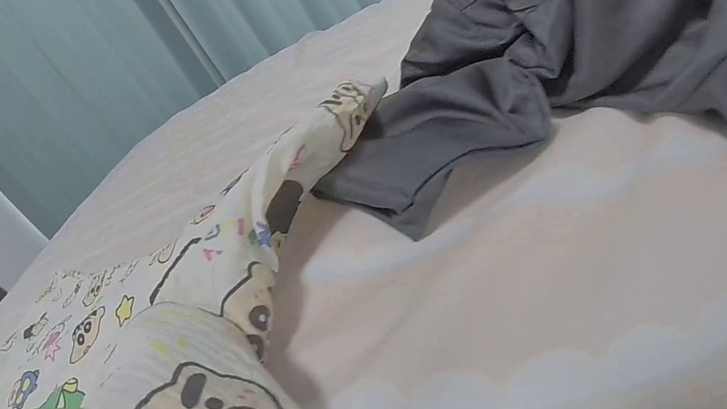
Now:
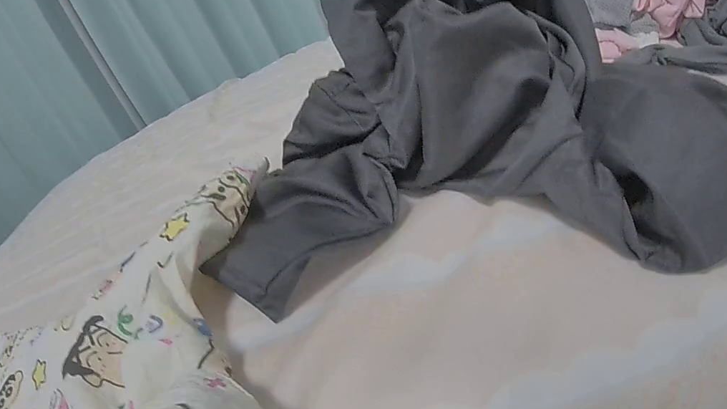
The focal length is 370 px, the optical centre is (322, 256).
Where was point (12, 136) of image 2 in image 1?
[93, 98]
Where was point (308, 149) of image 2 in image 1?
[431, 68]
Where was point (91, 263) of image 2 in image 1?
[182, 203]
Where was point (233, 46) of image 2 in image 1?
[314, 4]
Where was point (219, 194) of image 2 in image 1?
[334, 101]
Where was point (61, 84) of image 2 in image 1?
[141, 46]
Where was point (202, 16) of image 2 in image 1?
out of view
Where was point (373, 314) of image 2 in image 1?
[540, 228]
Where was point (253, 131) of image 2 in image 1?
[351, 69]
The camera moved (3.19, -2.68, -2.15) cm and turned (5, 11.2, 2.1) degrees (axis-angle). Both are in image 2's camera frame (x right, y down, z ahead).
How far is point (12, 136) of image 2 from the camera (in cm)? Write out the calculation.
In image 1: (93, 98)
Lens distortion: too large to triangulate
Depth by eye ≈ 127.2 cm
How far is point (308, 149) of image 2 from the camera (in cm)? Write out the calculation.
In image 1: (431, 68)
Lens distortion: too large to triangulate
Depth by eye ≈ 26.0 cm
